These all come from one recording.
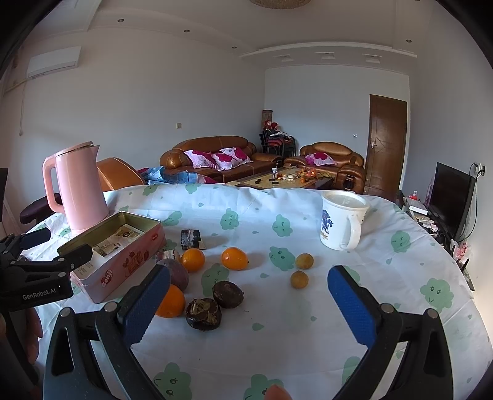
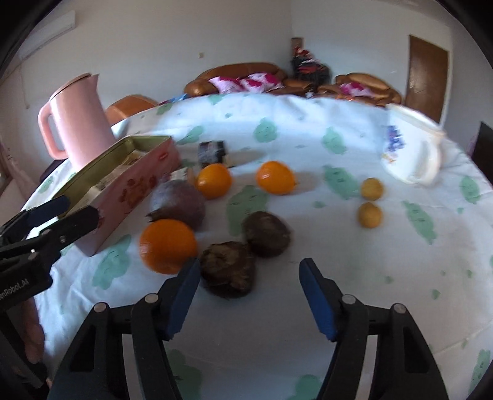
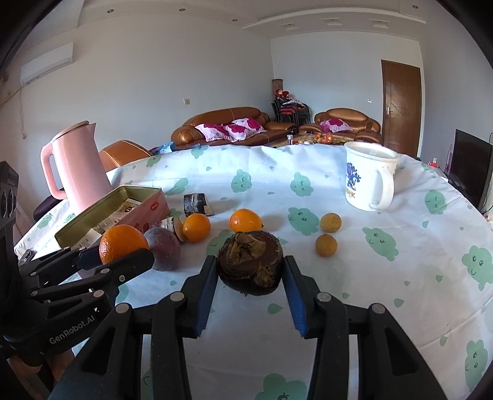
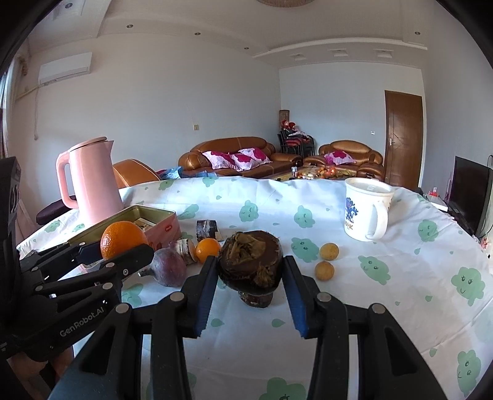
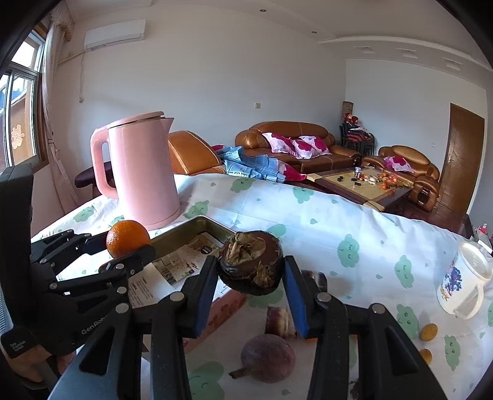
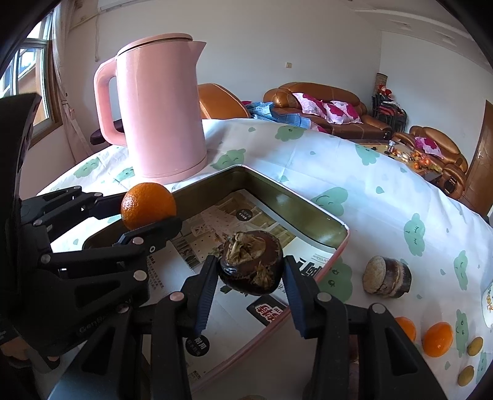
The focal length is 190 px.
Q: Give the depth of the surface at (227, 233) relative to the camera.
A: about 20.2 cm
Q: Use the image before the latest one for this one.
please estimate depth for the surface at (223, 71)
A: about 210.0 cm
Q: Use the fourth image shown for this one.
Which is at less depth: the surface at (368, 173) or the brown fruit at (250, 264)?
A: the brown fruit at (250, 264)
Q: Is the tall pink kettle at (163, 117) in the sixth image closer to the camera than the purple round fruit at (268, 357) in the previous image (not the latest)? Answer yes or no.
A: no
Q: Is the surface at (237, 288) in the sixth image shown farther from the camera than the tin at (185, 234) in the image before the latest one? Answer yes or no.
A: no
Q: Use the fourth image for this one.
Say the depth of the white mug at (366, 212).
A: about 27.0 cm
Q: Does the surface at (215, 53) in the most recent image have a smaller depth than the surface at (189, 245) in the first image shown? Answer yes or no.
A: no
